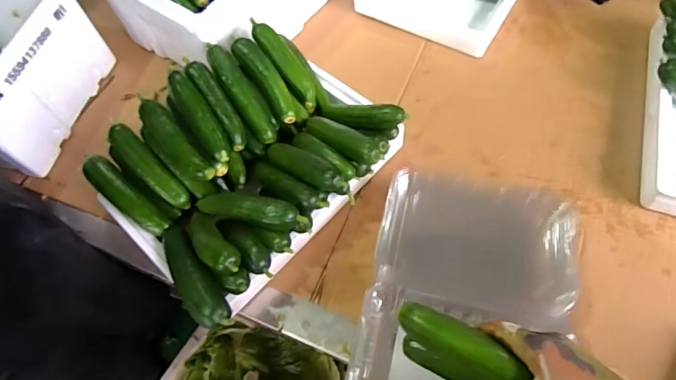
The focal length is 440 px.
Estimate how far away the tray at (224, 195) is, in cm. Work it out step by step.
Edge pixels: (399, 106), (193, 320)
True span ≈ 39.1 cm
Span in the image = sqrt((399 - 193)^2 + (320 - 106)^2) = 297 px
Distance from the camera = focal length * true span / span in the image = 440 * 39.1 / 297 = 57.9 cm
